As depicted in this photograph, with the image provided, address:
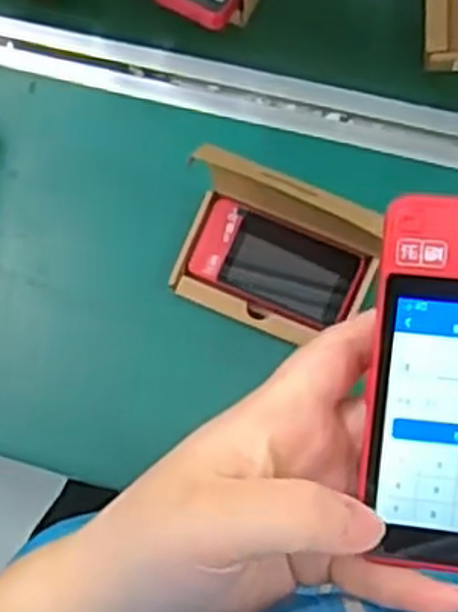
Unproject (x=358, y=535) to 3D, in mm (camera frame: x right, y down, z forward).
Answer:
(39, 70, 278)

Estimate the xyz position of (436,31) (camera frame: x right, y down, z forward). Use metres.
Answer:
(0.157, -0.208, 0.717)

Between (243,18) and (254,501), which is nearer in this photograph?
(254,501)

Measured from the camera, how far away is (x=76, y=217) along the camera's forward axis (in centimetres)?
73.4

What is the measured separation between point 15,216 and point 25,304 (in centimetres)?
7.3

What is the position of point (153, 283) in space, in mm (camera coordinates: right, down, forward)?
(-58, -17, 711)

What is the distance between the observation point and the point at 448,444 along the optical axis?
296mm

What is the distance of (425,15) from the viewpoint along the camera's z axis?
0.72 m

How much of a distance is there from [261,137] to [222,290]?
132 mm

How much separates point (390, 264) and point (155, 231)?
1.460 feet

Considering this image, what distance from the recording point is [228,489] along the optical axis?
0.911 feet

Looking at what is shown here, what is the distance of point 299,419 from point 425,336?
4.8 cm

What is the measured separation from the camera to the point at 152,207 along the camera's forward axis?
2.369 ft

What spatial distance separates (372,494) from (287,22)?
53.1 centimetres

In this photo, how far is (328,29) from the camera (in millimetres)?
740

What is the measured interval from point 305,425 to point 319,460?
0.02m

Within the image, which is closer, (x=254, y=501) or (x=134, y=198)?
(x=254, y=501)

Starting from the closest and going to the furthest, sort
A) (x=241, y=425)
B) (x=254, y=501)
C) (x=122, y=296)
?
(x=254, y=501), (x=241, y=425), (x=122, y=296)

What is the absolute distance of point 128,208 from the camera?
725mm

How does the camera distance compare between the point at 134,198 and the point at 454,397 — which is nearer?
the point at 454,397

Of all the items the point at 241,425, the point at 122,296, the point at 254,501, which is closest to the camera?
the point at 254,501

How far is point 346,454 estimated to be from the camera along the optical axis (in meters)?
0.31

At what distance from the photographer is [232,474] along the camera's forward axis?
0.956ft
